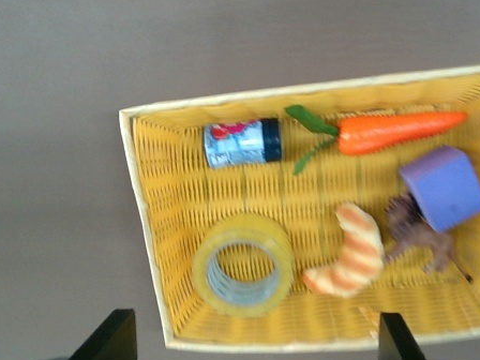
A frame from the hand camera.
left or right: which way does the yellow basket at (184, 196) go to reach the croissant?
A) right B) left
A)
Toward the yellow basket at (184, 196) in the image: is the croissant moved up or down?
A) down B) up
B)
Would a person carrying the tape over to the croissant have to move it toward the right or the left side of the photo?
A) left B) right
B)
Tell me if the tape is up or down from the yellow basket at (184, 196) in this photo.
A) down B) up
A)
